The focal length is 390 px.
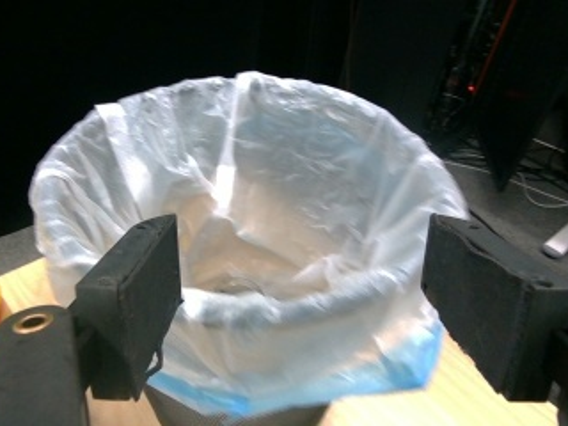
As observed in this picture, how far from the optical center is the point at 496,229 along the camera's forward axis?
1.58 meters

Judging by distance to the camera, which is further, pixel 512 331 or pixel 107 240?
pixel 107 240

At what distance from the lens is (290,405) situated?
188 millimetres

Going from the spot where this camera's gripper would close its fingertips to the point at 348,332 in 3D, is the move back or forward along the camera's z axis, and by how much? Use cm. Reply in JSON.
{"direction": "forward", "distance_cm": 6.0}

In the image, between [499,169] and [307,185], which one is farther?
[499,169]

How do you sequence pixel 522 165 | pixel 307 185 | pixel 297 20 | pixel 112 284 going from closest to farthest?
pixel 112 284 → pixel 307 185 → pixel 297 20 → pixel 522 165

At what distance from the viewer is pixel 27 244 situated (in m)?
1.26

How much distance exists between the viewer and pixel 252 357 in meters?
0.17

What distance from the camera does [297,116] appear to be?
0.32 m

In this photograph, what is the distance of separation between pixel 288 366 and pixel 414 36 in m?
1.59

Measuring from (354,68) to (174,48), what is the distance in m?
0.71

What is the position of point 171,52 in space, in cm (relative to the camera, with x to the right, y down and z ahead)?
(-38.8, -55.3, 130.7)

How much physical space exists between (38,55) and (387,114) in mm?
1124

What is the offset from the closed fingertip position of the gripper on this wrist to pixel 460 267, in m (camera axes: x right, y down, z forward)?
(0.034, 0.005, -0.027)

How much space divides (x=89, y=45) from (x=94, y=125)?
1.07 metres

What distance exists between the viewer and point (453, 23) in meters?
1.46

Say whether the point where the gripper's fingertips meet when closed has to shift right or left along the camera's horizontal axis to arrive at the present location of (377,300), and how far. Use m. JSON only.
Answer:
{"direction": "right", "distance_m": 0.036}

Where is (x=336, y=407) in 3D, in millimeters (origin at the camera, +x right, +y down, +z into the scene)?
(53, 198, 394)

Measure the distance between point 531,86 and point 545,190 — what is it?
1.893 feet

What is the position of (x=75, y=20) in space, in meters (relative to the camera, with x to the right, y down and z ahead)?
(-0.587, -0.542, 1.052)

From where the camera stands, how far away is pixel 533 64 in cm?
149.5

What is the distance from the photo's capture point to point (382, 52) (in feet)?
5.01

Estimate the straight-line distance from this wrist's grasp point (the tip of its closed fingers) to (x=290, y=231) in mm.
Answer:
252

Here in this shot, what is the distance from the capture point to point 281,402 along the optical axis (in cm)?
18.7

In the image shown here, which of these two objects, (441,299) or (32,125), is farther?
(32,125)

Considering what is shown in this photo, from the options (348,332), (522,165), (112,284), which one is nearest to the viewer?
(112,284)

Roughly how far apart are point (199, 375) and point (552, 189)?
6.908ft
